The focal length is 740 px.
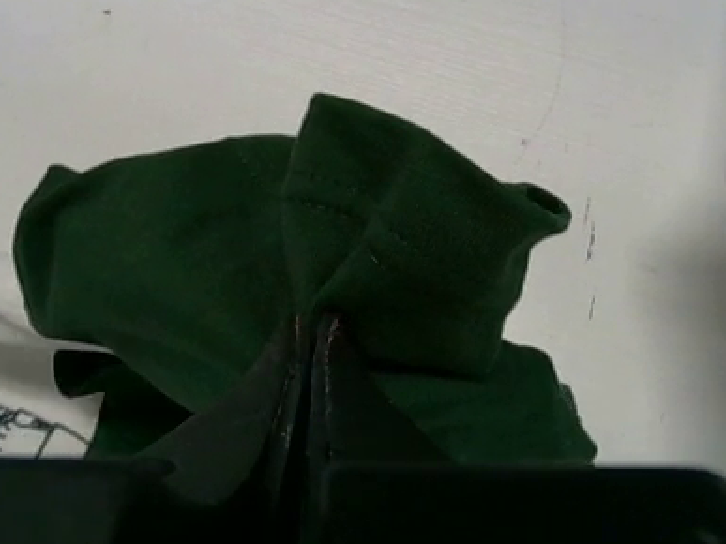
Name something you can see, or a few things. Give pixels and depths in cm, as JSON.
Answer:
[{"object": "dark green sleeve", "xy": [394, 242], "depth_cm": 14.1}]

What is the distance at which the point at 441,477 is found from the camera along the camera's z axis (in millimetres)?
34

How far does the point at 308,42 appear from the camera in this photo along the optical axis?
0.440 meters

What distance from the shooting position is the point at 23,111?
0.425 m

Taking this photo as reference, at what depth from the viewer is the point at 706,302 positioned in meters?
0.388

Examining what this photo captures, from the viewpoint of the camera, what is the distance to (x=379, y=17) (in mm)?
444

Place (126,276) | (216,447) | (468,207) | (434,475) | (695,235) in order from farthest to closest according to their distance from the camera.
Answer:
(695,235) > (126,276) > (468,207) > (216,447) > (434,475)

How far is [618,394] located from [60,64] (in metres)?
0.369

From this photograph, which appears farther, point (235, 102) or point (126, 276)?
point (235, 102)

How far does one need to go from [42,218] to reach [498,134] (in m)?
0.277

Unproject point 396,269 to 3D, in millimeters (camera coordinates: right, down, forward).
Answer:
(6, -1, 141)

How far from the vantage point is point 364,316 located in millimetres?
144

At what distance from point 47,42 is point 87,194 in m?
0.290

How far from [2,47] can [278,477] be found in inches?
17.70

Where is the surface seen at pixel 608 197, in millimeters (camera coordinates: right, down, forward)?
(135, -41, 407)

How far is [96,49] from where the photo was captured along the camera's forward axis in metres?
0.439

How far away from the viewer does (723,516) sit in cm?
3.4

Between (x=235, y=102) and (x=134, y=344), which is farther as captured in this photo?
(x=235, y=102)
